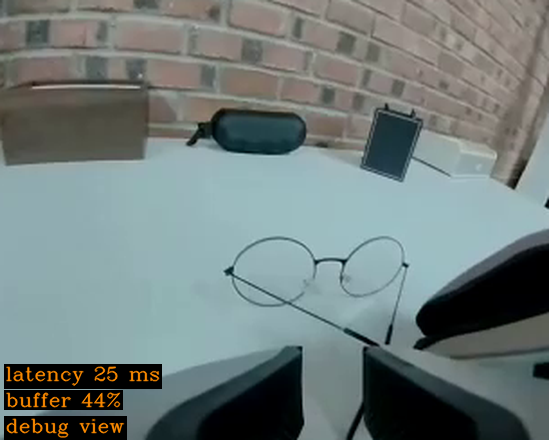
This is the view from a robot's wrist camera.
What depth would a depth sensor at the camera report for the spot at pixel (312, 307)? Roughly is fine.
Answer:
195 millimetres
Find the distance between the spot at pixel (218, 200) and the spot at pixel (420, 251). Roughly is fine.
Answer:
235 millimetres
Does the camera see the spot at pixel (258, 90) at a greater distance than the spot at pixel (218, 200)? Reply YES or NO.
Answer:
YES
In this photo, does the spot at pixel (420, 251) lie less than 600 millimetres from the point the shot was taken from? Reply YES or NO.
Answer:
YES
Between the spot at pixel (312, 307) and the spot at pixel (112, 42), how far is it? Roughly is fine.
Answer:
486 millimetres
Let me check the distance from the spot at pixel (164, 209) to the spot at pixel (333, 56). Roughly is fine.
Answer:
458 millimetres
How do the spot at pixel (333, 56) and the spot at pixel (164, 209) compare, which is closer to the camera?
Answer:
the spot at pixel (164, 209)
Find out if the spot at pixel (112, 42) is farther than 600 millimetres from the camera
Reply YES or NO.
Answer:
NO
